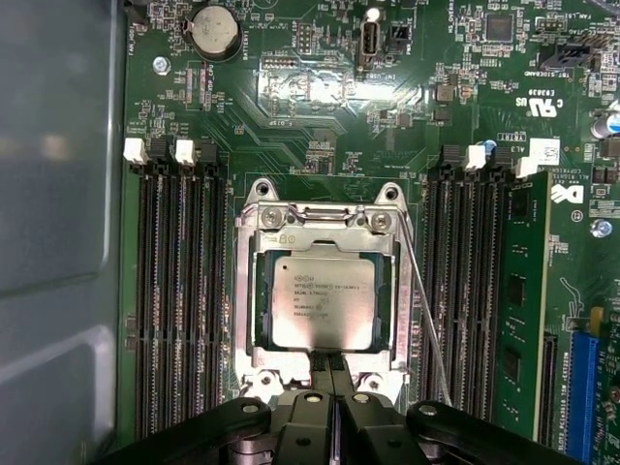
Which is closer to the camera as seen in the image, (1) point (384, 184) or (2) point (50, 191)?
(2) point (50, 191)

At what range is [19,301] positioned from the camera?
0.381ft

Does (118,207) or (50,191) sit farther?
(118,207)

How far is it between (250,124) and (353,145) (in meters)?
0.046

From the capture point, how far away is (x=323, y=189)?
17.0 centimetres

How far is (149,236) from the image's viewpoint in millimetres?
168

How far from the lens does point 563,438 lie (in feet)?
0.563

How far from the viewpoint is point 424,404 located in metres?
0.110

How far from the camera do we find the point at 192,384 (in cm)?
17.2

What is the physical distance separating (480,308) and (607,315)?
0.051 m

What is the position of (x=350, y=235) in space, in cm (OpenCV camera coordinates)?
(1.8, -0.2, 16.3)

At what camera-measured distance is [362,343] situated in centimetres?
16.4

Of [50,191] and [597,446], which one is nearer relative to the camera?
[50,191]

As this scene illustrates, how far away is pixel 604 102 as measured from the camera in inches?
6.61

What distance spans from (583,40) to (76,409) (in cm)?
26.0

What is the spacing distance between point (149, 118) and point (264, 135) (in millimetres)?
52

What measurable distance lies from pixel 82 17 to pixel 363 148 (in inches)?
4.74

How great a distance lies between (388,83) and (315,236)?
7.5 cm

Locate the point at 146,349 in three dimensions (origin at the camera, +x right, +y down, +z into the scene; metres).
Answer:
(-0.072, 0.049, 0.170)

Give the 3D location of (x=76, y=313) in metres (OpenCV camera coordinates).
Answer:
(-0.089, 0.028, 0.145)

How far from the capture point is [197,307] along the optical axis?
17.0 centimetres
